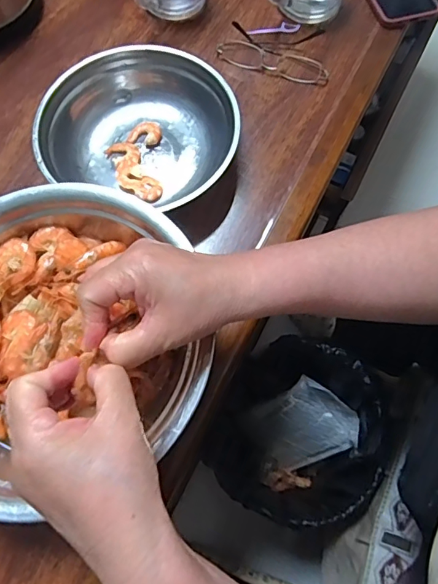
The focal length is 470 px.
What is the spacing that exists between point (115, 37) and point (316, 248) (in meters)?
0.402

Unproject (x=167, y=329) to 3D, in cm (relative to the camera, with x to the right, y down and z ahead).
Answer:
(-3.4, 2.2, 31.3)

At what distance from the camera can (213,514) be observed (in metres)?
0.881

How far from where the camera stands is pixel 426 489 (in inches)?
16.32

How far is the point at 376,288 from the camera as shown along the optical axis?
13.68 inches

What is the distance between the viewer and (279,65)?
1.749ft

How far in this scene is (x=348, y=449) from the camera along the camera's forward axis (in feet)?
2.475

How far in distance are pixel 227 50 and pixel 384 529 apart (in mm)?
603

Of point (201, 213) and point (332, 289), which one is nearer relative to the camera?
point (332, 289)

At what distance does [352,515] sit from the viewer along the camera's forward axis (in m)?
0.622

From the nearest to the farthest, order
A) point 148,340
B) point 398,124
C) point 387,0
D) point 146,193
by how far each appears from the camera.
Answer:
point 148,340
point 146,193
point 387,0
point 398,124

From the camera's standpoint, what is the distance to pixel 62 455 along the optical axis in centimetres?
26.6

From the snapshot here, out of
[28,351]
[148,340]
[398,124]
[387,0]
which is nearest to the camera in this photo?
[148,340]

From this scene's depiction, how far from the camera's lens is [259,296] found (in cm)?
32.8

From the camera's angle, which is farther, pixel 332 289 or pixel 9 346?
pixel 9 346

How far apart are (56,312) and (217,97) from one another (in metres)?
0.270

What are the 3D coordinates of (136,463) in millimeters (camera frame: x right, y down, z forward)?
(-46, 93, 275)

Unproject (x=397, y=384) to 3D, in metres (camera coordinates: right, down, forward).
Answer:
(0.310, 0.153, 0.845)

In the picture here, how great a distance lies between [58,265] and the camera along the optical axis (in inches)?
16.59

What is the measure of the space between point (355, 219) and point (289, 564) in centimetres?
70.9

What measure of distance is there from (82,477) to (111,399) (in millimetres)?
45

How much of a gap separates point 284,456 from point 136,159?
0.539 metres

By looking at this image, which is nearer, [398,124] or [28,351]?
[28,351]
